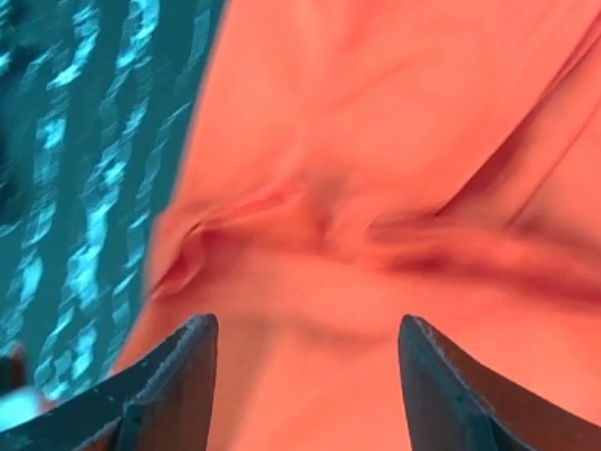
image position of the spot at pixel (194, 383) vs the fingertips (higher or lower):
lower
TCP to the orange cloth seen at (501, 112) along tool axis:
113 millimeters
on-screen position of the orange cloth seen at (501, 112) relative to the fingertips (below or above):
above
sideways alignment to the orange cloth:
right: 76 millimeters
